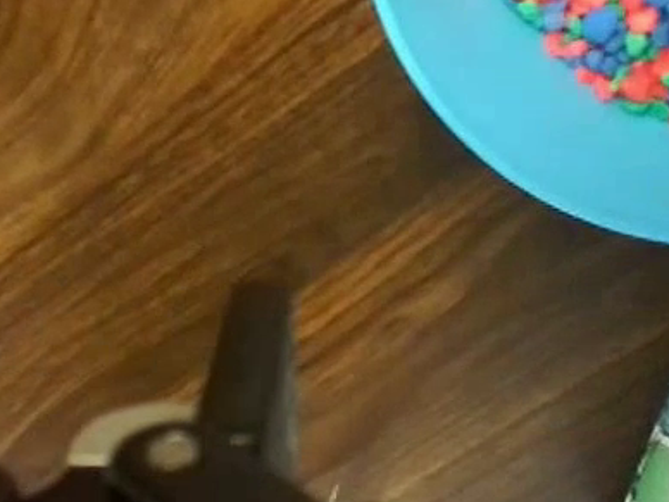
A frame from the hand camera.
Operator: What's the distance from my viewpoint to the spot at (157, 49)? Use inches. Number only.
Robot: 14.7
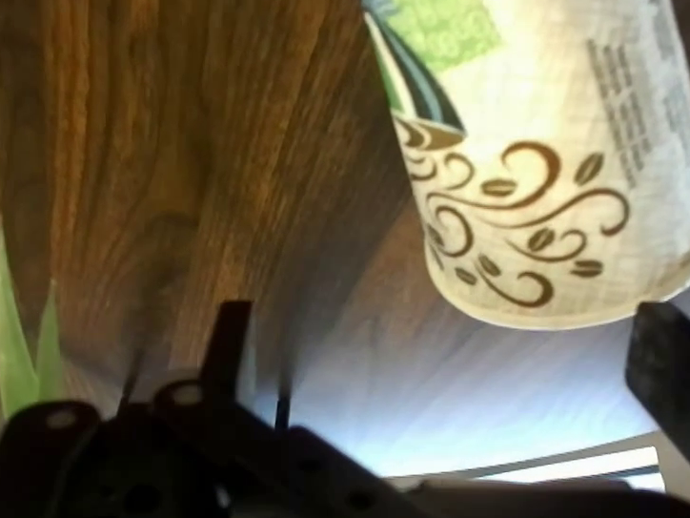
Operator: What's the distance from my viewpoint to the spot at (548, 252)? Use inches. Number only.
Robot: 7.0
